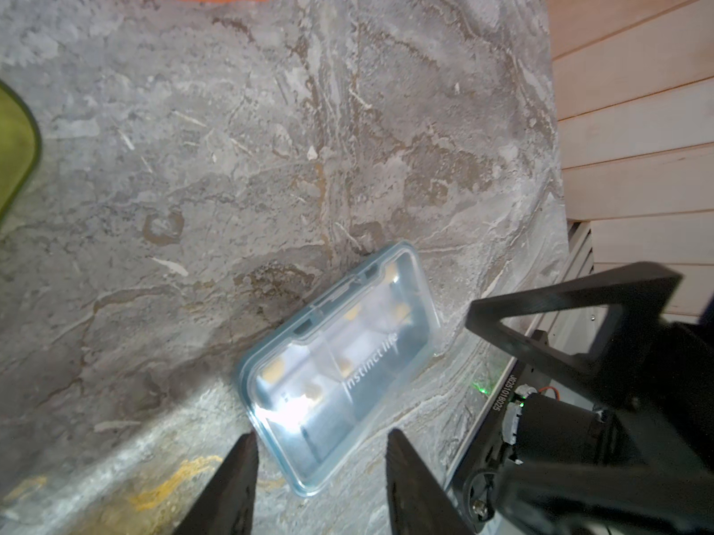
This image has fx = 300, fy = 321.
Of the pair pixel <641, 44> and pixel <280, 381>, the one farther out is pixel <641, 44>.
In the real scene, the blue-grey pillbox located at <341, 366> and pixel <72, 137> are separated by 13.6 cm, point to point.
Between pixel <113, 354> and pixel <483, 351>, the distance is 27.5 cm.
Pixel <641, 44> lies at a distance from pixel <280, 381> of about 50.8 cm.
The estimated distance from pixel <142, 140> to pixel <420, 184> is 15.8 cm.
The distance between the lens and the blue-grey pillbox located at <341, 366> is 15.5 cm.
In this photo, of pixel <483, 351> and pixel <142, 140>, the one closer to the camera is pixel <142, 140>.
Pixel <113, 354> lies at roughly 9.2 cm from the camera.
